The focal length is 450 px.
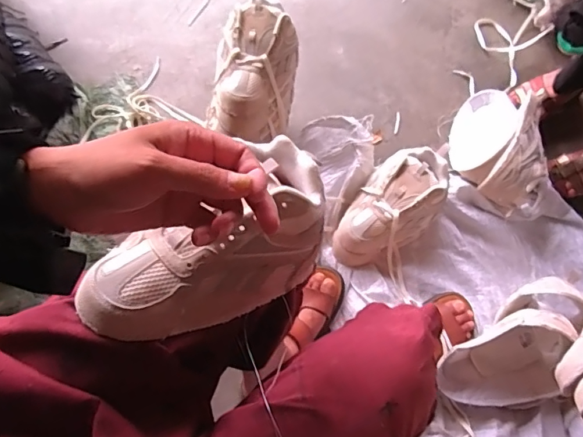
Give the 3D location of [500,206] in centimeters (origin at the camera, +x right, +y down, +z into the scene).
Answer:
(40.2, -2.3, 85.5)

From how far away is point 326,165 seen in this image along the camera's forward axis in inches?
35.01

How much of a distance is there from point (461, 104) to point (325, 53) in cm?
33.2

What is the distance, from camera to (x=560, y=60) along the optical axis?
3.173 ft

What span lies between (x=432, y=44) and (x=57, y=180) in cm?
99.9

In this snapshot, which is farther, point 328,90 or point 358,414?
point 328,90

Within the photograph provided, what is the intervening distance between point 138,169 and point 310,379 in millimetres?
201

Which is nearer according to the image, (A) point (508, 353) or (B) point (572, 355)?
(B) point (572, 355)

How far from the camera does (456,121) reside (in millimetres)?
1012

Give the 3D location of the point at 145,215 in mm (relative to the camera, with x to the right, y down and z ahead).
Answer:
(-104, -2, 325)

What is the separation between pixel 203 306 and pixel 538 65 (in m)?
0.968

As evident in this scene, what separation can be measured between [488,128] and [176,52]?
735 millimetres

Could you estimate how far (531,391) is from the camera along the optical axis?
747mm

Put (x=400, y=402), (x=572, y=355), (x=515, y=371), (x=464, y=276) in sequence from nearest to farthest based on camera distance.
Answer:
(x=400, y=402) < (x=572, y=355) < (x=515, y=371) < (x=464, y=276)

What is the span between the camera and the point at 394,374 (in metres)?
0.340

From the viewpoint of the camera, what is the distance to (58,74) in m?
0.932

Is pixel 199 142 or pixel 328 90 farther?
pixel 328 90

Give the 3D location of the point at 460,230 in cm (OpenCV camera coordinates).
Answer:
(33.7, 2.4, 89.0)

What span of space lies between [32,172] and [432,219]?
74.4 cm

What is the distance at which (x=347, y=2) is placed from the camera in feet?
3.647

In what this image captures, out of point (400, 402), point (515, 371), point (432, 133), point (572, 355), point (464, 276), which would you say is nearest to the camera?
point (400, 402)

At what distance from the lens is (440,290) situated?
2.774 ft

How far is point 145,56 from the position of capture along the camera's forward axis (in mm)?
1071
